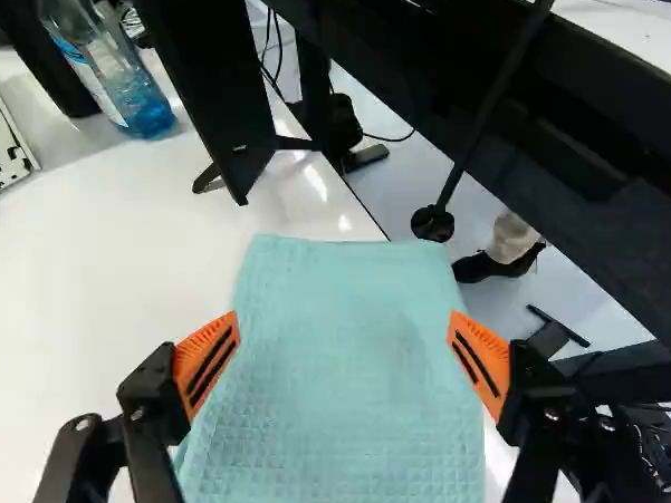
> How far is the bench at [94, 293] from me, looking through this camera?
roughly 23.8 cm
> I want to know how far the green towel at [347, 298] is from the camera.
roughly 21.8 cm
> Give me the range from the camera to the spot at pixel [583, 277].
roughly 106.8 cm
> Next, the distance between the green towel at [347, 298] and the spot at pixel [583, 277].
roughly 132.5 cm
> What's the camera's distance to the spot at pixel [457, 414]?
roughly 17.7 cm
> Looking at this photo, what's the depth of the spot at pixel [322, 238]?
roughly 26.2 cm
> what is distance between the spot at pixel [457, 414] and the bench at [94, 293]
roughly 31.4 cm
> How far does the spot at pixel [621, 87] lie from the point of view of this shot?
roughly 13.3 cm
